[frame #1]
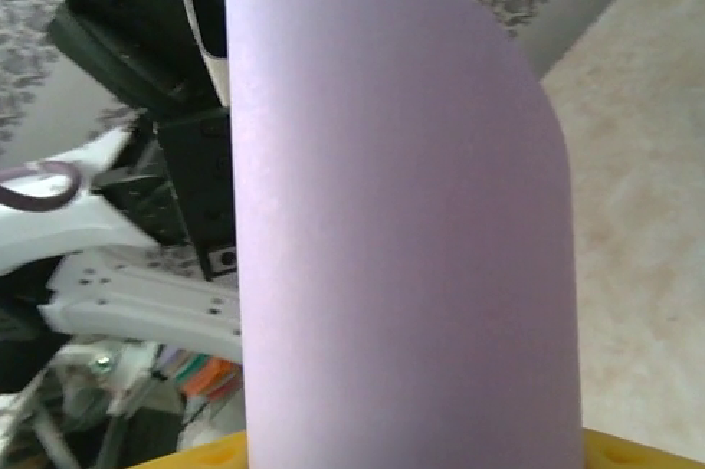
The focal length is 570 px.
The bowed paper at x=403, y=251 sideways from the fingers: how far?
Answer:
2 millimeters left
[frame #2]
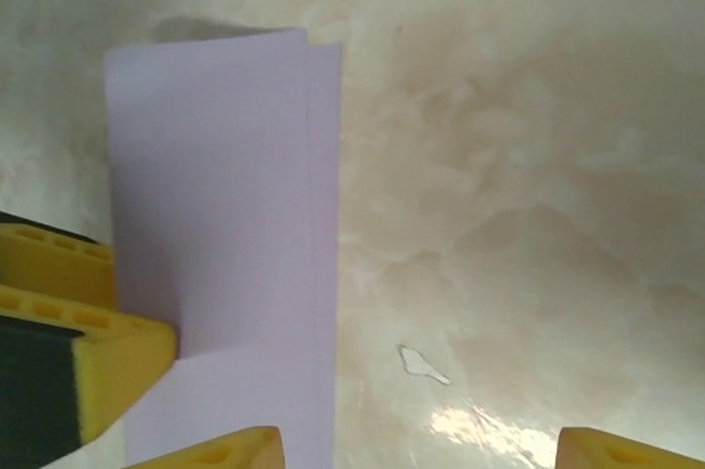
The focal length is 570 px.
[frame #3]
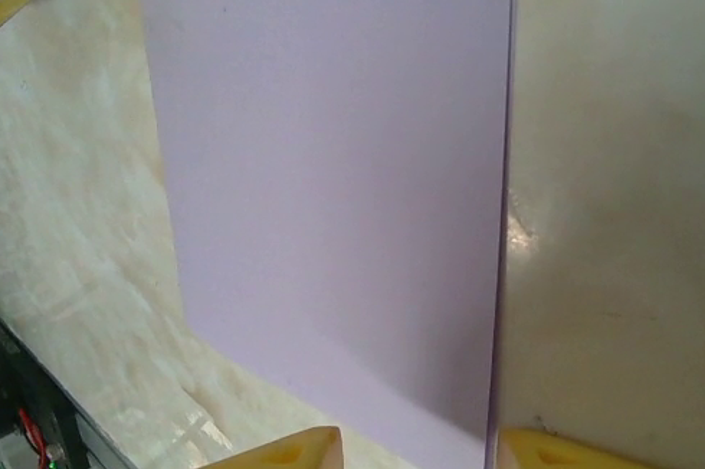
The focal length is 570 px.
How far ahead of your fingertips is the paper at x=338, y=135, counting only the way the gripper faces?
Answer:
29 millimeters
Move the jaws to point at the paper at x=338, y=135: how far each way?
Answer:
14 millimeters left, 46 millimeters up
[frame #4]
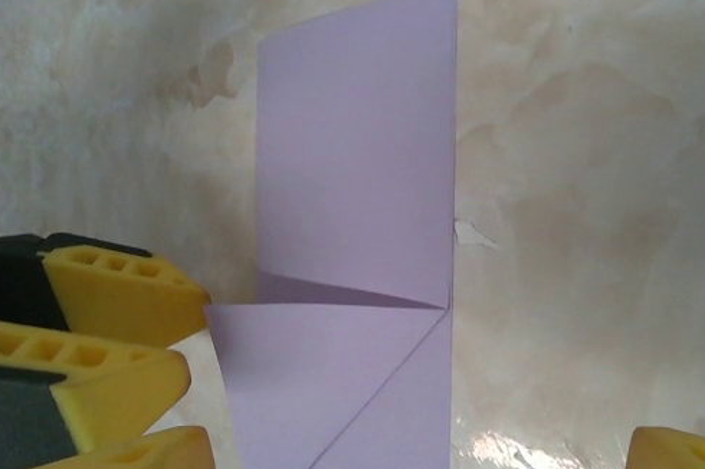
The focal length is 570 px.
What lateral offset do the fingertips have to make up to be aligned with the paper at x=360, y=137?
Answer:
19 millimeters left
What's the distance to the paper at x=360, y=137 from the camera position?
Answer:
190 millimeters
